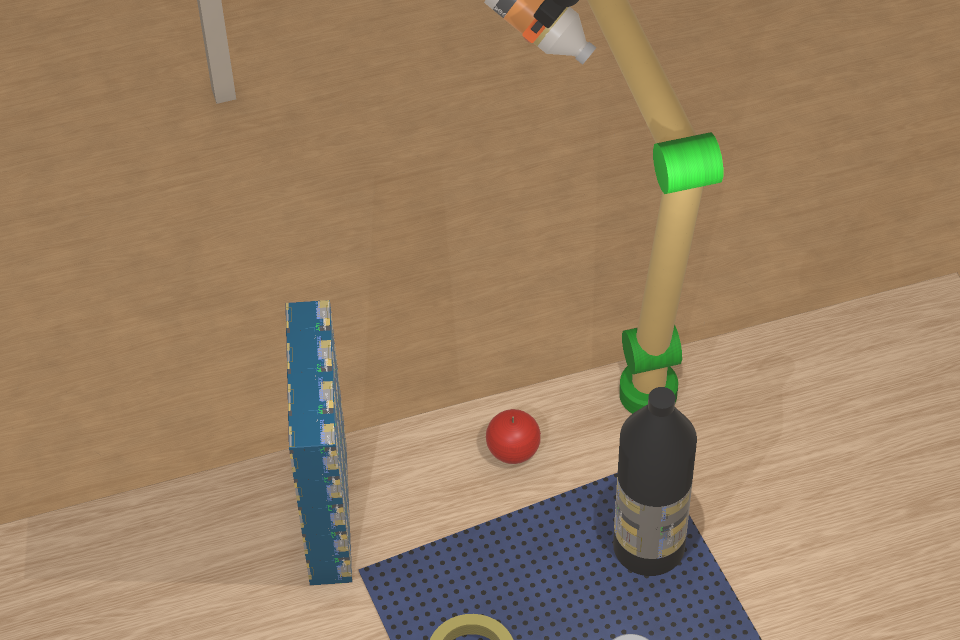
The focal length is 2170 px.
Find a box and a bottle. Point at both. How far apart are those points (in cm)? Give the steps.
Box: at (318, 442), depth ≈ 240.5 cm
Bottle: at (654, 486), depth ≈ 247.8 cm
Gap in the image plane ≈ 38.2 cm
Depth gap = 247.8 − 240.5 = 7.3 cm
Total distance = √(gap in the image plane² + depth gap²) = √(38.2² + 7.3²) = 38.9 cm
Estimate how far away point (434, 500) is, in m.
2.709
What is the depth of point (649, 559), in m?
2.605
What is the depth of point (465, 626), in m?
2.574
